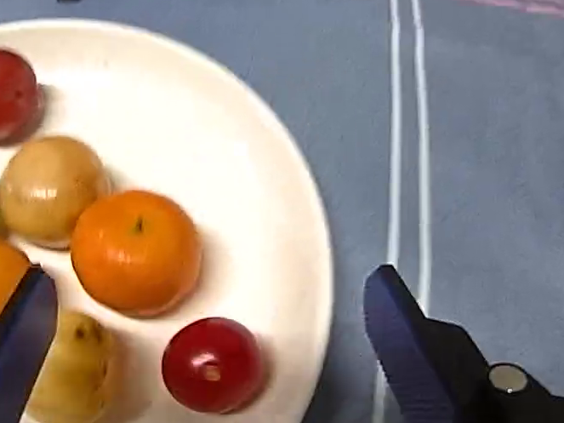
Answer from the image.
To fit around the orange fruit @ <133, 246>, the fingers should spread 0.045 meters.
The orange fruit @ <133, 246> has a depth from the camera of 0.163 meters.
